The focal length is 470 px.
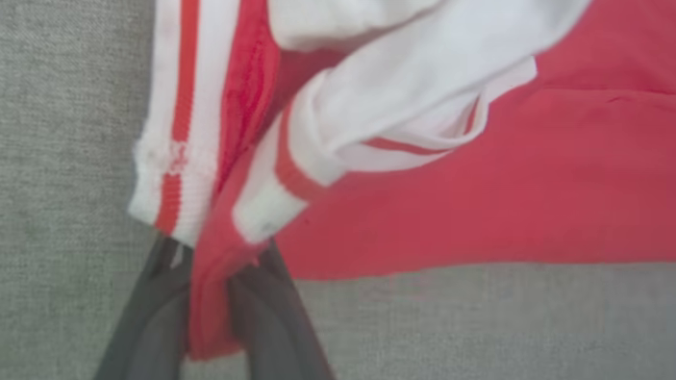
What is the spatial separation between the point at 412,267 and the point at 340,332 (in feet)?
0.120

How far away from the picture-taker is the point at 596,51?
0.233 metres

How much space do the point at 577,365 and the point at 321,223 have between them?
151 mm

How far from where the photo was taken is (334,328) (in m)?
0.172

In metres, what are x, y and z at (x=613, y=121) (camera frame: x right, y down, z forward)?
(0.119, -0.030, 0.233)

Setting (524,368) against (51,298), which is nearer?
(51,298)

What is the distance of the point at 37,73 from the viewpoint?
0.406 ft

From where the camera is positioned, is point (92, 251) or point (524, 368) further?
point (524, 368)

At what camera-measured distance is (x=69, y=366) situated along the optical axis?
128mm

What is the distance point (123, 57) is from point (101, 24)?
0.012m

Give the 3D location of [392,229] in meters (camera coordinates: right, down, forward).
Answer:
(0.019, 0.014, 0.179)

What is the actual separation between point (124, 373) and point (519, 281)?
188mm

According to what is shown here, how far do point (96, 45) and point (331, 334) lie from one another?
125mm

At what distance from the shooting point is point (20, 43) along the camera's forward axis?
0.401 feet

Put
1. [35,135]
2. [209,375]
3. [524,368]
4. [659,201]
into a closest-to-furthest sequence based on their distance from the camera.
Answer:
[35,135] → [209,375] → [524,368] → [659,201]

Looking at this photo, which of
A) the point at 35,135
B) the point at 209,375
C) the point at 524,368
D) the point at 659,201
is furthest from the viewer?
the point at 659,201

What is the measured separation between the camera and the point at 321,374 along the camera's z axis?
0.067 metres

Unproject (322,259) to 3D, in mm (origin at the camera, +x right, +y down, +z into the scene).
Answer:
(-6, 24, 166)

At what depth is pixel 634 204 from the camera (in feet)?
0.795

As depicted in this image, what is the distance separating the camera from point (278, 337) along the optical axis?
7.0 centimetres

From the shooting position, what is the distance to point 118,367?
0.061 meters

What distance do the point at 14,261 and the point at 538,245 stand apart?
19.9 cm
